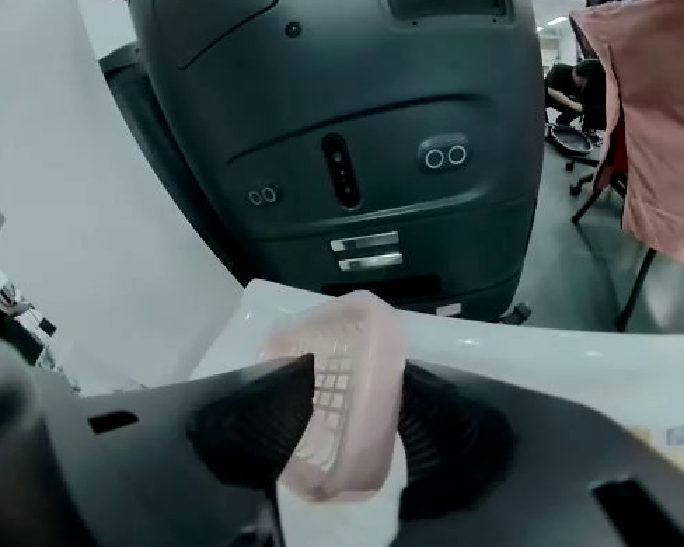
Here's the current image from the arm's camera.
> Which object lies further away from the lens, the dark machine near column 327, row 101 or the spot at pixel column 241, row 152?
spot at pixel column 241, row 152
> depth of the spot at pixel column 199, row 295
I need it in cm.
32.8
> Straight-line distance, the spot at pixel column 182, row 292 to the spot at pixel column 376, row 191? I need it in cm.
33.1
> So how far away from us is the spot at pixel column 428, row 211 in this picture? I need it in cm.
24.0
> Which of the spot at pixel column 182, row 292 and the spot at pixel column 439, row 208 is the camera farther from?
spot at pixel column 182, row 292
